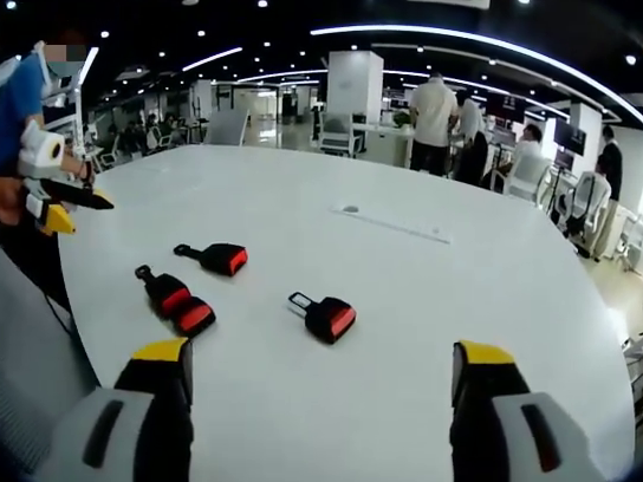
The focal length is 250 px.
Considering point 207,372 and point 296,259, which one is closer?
point 207,372

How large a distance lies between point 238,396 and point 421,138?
2732 millimetres

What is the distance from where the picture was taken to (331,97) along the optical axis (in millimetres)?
4550

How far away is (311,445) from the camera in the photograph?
0.17 meters

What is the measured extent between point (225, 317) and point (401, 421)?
0.24 metres

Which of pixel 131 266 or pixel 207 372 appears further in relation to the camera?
pixel 131 266

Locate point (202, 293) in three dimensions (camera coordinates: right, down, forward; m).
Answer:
(-0.172, 0.077, 0.329)

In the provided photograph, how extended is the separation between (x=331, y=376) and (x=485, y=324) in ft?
0.76

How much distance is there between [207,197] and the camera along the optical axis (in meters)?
0.66

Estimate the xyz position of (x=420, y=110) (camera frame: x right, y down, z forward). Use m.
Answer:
(1.054, -1.371, 2.236)

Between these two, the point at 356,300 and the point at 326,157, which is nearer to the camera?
the point at 356,300

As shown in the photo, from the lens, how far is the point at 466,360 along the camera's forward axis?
83mm

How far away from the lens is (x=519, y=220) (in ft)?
2.08

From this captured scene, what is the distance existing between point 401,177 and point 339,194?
1.146 ft

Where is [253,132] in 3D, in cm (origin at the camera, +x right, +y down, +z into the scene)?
(-154.6, -247.5, 519.5)

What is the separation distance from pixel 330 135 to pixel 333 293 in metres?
3.02

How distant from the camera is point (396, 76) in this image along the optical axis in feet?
17.06

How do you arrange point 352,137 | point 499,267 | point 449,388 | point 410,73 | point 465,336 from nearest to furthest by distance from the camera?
point 449,388 < point 465,336 < point 499,267 < point 352,137 < point 410,73

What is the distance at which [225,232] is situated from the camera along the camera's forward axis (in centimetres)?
48.9

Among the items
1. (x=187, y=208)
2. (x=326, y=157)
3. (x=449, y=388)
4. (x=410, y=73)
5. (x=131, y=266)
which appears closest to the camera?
(x=449, y=388)

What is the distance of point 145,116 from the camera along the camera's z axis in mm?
4453

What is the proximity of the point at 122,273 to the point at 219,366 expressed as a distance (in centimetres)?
28.2

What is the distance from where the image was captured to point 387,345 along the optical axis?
0.27m
